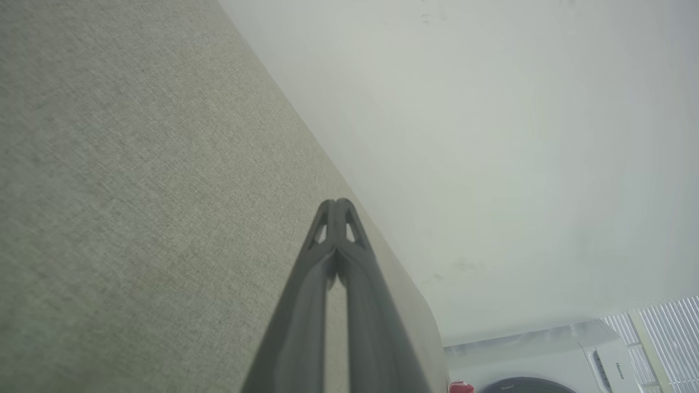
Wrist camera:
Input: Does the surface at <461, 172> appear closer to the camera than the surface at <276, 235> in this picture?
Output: No
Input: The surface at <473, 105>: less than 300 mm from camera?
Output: No
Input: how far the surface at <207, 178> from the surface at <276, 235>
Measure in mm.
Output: 77 mm
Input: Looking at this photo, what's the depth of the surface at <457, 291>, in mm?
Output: 948 mm
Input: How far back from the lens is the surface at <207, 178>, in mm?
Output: 200 mm
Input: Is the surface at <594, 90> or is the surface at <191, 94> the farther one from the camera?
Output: The surface at <594, 90>
